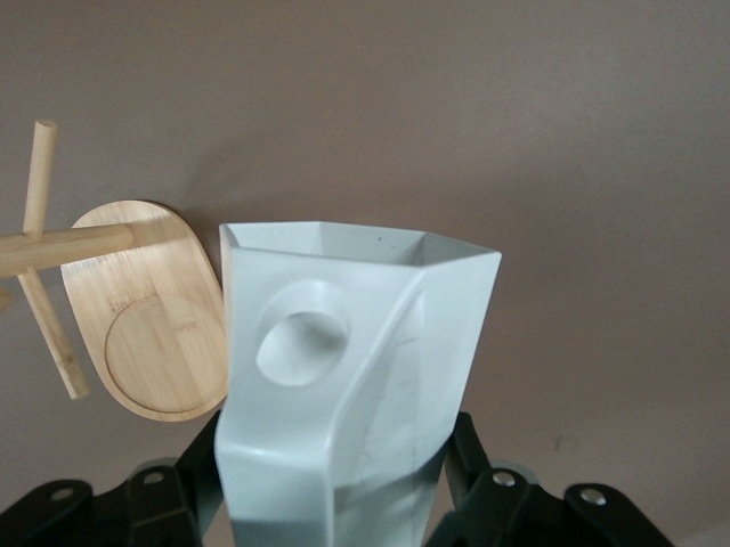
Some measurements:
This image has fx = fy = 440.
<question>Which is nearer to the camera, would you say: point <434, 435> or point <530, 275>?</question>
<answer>Point <434, 435></answer>
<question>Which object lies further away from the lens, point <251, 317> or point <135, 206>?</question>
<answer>Point <135, 206></answer>
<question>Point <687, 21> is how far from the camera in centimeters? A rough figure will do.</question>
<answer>42 cm</answer>
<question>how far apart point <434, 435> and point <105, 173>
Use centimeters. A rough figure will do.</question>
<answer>40 cm</answer>
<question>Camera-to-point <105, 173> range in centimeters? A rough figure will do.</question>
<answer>40 cm</answer>
